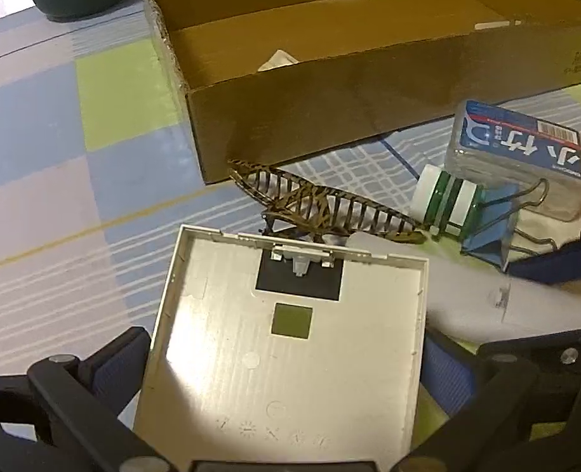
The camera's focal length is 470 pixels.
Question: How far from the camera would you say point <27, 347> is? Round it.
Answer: It's roughly 20 centimetres from the lens.

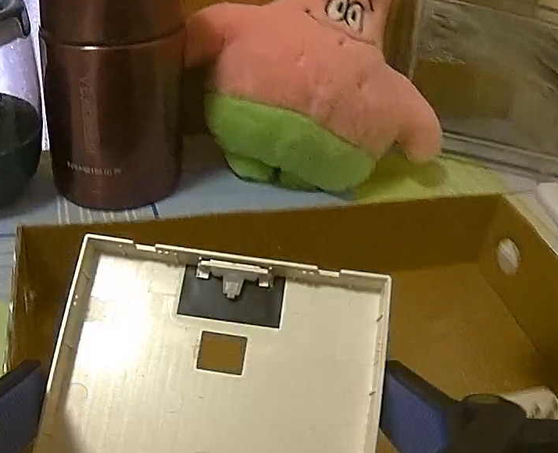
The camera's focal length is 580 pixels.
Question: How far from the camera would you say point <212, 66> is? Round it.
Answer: It's roughly 47 centimetres from the lens.

